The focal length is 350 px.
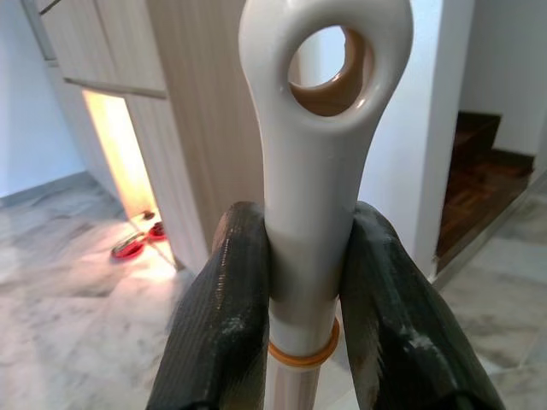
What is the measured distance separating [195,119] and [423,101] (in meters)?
0.580

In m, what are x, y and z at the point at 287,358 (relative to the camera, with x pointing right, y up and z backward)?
(0.004, -0.047, -0.104)

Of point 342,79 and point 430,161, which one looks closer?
point 342,79

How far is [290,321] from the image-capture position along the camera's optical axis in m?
0.093

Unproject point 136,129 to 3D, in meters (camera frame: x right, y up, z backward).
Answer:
(-0.461, 0.246, -1.147)

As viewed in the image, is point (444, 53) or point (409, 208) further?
point (409, 208)

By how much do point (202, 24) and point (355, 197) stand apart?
3.050ft

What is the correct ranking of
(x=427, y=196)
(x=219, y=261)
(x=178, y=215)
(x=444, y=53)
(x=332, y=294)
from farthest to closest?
(x=178, y=215), (x=427, y=196), (x=444, y=53), (x=332, y=294), (x=219, y=261)

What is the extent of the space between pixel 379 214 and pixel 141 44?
3.127ft

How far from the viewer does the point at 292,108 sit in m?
0.061

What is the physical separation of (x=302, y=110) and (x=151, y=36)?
0.888 meters

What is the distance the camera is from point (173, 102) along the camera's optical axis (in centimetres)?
87.2

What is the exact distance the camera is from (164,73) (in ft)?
2.762

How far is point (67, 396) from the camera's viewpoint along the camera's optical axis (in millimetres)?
1000

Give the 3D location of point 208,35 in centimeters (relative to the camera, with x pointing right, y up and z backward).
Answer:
(-17.1, 42.8, -87.9)

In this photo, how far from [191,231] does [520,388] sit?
3.289 ft

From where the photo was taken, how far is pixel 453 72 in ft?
2.805

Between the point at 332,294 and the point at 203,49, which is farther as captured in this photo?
the point at 203,49

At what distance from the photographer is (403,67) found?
6.5 centimetres

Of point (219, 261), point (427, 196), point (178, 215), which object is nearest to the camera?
point (219, 261)

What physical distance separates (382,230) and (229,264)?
36 mm

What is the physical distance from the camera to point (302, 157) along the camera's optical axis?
65 mm

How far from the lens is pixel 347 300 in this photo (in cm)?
7.8
